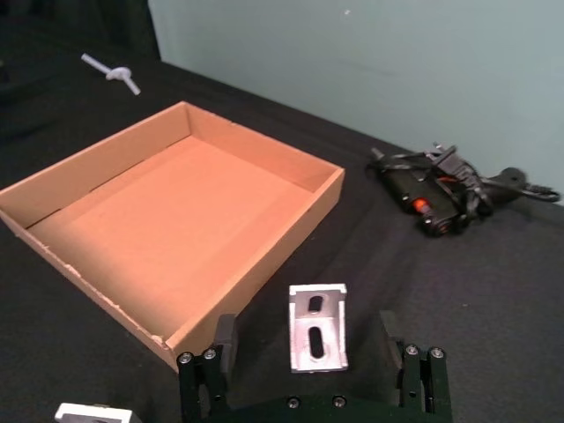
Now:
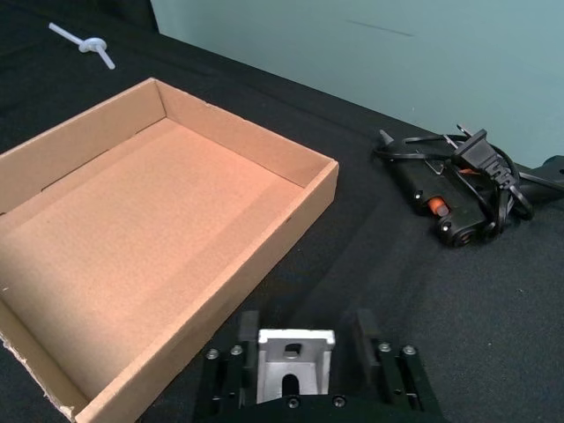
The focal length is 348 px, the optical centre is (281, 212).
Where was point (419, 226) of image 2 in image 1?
[407, 221]
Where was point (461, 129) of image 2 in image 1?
[436, 146]
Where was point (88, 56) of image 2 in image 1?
[112, 84]
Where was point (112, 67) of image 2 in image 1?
[137, 93]
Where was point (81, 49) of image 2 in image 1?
[107, 78]
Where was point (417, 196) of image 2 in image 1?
[404, 198]
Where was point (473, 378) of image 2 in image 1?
[454, 328]
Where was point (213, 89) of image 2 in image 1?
[229, 113]
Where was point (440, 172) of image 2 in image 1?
[422, 179]
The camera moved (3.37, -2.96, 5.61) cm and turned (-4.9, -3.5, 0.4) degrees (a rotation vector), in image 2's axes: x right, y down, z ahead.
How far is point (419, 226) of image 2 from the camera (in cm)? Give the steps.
In image 1: (407, 221)
Lens distortion: small
Corrected for the turn = (407, 221) rotated by (4.9, 3.5, -0.4) degrees = (432, 190)
Shift in y = 190 - 226 = -36 px
Pixels from centre = 190 - 212 = -22 px
Depth = (focal length * move down - pixels from centre * move ahead) / shift = (348 * (-2.96) - (-22) * 5.61) / (-36) = (-1030.08 - (-123.42)) / (-36) = -906.66 / (-36) = 25.2 cm
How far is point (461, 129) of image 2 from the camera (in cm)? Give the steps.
In image 1: (436, 146)
Lens distortion: small
Corrected for the turn = (436, 146) rotated by (4.9, 3.5, -0.4) degrees = (465, 111)
Shift in y = 111 - 129 = -18 px
Pixels from centre = 111 - 212 = -101 px
Depth = (focal length * move down - pixels from centre * move ahead) / shift = (348 * (-2.96) - (-101) * 5.61) / (-18) = (-1030.08 - (-566.61)) / (-18) = -463.47 / (-18) = 25.7 cm
